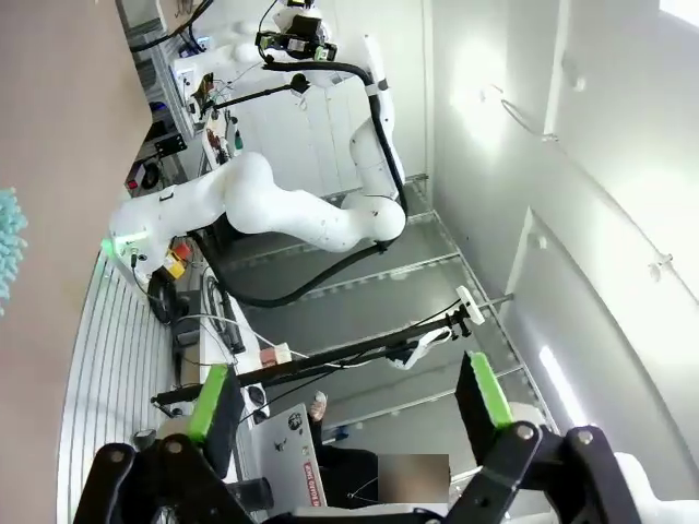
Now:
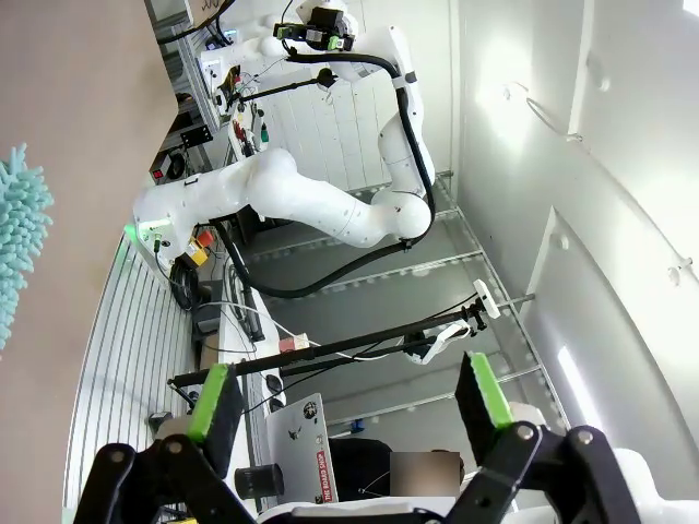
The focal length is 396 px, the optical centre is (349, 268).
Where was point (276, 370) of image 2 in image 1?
[259, 383]
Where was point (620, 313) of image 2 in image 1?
[601, 311]
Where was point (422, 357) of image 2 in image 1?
[404, 362]
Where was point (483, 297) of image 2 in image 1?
[466, 304]
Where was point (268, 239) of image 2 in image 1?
[244, 247]
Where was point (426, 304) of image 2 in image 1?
[406, 308]
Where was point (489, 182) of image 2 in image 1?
[465, 184]
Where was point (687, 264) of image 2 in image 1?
[667, 260]
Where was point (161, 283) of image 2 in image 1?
[139, 298]
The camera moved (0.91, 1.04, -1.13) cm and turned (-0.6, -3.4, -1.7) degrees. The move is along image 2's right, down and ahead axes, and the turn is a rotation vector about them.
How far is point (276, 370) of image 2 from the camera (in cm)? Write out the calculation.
Match in image 1: (259, 383)
Lens distortion: small
Without the rotation = (259, 383) rotated by (0.6, 3.4, 1.7) degrees = (280, 375)
Shift in y = 375 - 370 = 5 px, too small to triangulate
Depth ≈ 146.8 cm
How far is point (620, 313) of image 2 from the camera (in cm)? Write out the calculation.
Match in image 1: (601, 311)
Lens distortion: too large to triangulate
Depth ≈ 189.7 cm
